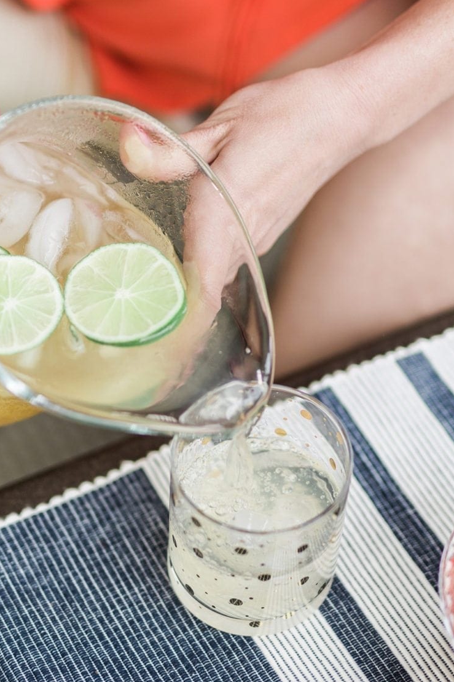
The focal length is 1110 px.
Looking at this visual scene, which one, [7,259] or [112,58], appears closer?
[7,259]

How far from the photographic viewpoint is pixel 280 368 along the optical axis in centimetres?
112

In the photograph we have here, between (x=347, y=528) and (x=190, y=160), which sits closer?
(x=190, y=160)

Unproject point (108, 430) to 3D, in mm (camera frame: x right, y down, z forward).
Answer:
(-156, 118, 1443)

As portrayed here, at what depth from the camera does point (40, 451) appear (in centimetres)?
144

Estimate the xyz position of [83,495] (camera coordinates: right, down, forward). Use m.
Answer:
(-0.10, 0.11, 0.80)

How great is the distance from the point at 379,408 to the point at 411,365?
5 cm

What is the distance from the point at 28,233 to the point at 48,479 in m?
0.22

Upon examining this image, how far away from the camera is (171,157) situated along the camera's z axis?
66 centimetres

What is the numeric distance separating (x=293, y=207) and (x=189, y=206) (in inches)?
9.8

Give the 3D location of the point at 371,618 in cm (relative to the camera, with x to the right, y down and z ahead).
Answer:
(10, 19, 74)

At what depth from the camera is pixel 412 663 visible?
0.72m

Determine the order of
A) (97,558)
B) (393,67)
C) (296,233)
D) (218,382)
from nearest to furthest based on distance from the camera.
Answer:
(218,382)
(97,558)
(393,67)
(296,233)

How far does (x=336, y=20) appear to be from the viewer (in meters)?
1.11

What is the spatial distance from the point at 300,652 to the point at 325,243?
474 millimetres

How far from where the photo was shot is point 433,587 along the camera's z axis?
76cm

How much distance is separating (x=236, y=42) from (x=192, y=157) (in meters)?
0.49

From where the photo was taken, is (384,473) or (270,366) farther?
(384,473)

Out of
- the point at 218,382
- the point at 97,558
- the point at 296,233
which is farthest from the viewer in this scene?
the point at 296,233

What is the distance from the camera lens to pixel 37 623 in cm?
73

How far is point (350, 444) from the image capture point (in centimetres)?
79

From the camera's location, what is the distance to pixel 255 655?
2.34 ft

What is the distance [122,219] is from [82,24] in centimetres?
59
